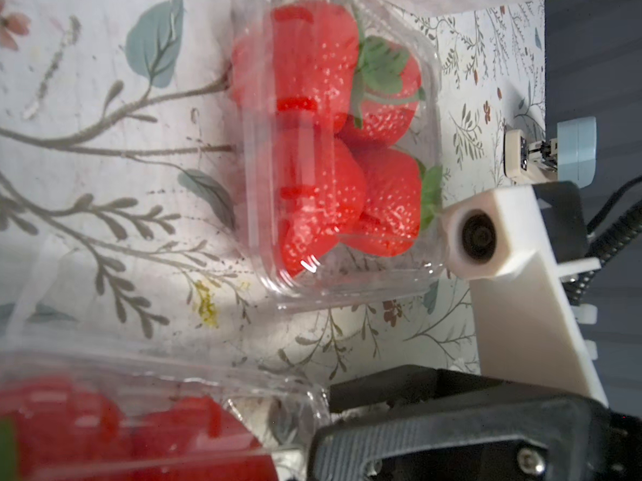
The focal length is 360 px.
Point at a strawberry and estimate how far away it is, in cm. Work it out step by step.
Position in the image: (308, 32)
Opposite edges: (284, 123), (303, 1)
Size in pixels = sqrt((303 - 284)^2 + (123 - 1)^2) = 123 px
True size ≈ 3.3 cm
Distance = focal length * true size / size in pixels = 360 * 3.3 / 123 = 9.7 cm
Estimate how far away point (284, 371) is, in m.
0.146
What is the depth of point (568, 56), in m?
0.488
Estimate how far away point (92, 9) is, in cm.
9.5
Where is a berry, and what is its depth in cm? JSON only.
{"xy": [383, 234], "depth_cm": 13.3}
